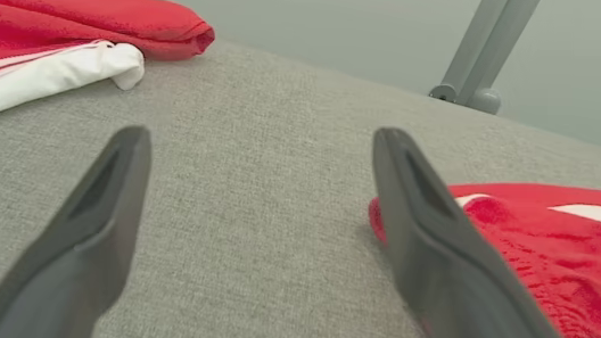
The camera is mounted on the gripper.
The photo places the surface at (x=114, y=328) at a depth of 19.9 cm.
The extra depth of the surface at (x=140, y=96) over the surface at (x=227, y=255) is 7.2 cm.
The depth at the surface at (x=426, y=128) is 38.0 cm.
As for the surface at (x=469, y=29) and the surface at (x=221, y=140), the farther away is the surface at (x=469, y=29).
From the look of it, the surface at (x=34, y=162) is 24.7 cm from the camera.
